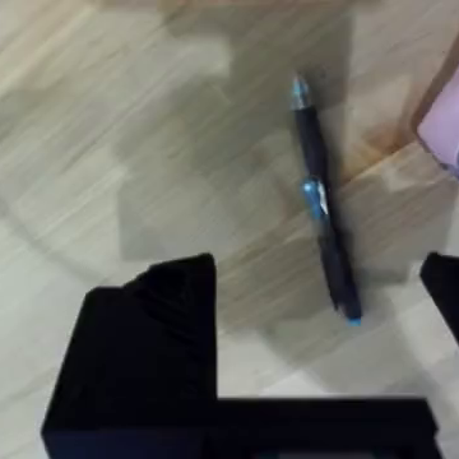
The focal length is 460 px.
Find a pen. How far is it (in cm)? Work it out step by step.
Pixel: (338, 272)
Edge pixels: (295, 78), (346, 317)
Size in the image = √((346 - 295)² + (317 - 78)²) = 244 px
Physical size ≈ 13.8 cm
Depth = focal length × physical size / size in the image = 460 × 13.8 / 244 = 26.0 cm
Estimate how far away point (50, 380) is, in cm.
29.5
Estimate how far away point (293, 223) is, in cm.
26.0
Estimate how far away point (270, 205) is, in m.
0.26
